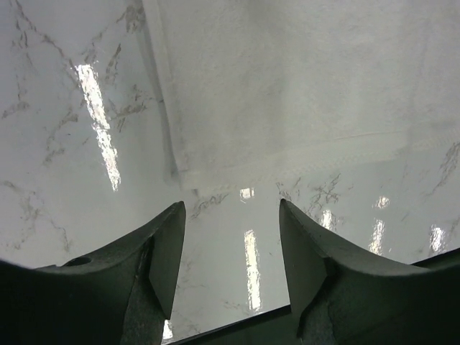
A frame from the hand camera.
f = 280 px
[request] What distance along the pointing axis separates the jaws from the towel at [284, 89]? Give it in centimeters. Answer in JSON.
[reply] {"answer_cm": 10.2}
[request] Does the ray from the fingers go within 2cm of the towel at [284, 89]? Answer in JSON.
[reply] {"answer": false}
